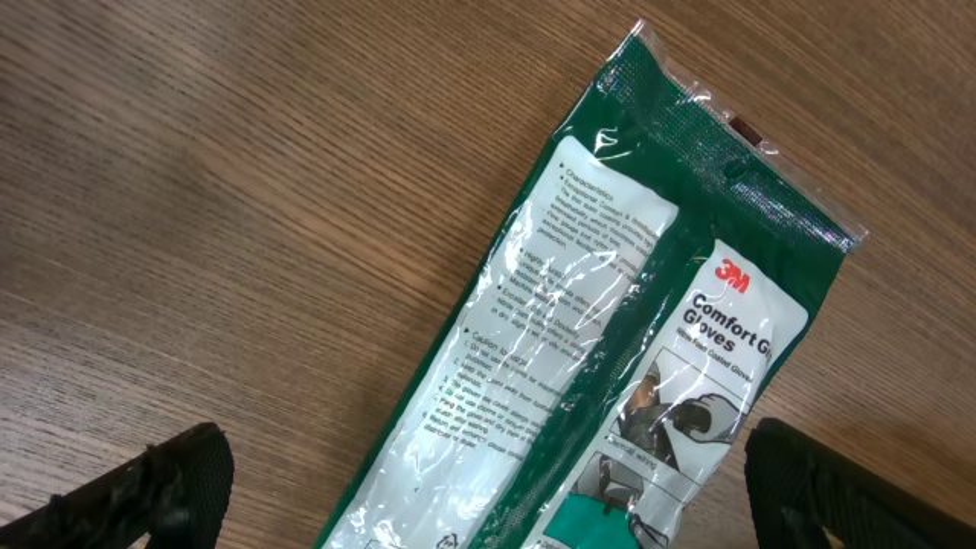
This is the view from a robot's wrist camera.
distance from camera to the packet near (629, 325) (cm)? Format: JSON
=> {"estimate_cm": 18.6}
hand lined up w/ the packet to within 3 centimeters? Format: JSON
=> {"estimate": false}
